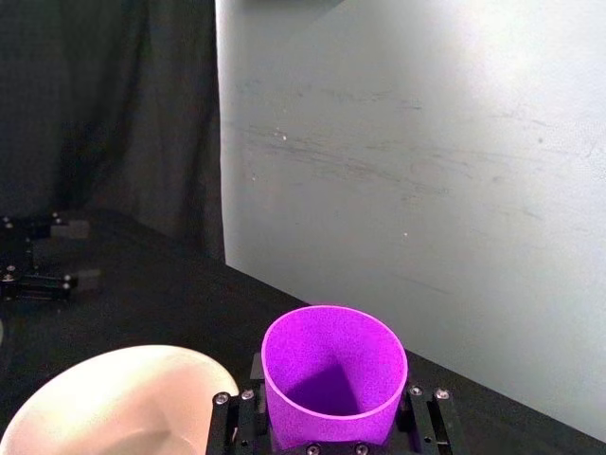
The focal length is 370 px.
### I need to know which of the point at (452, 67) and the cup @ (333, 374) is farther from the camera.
The point at (452, 67).

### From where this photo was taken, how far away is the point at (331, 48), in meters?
Roughly 0.751 m.

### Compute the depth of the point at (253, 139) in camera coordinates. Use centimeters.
Roughly 92.3 cm.

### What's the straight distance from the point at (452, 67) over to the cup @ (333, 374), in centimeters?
Roughly 62.0 cm.

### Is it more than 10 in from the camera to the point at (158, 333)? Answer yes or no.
Yes.

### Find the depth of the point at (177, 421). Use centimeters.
Roughly 29.8 cm.

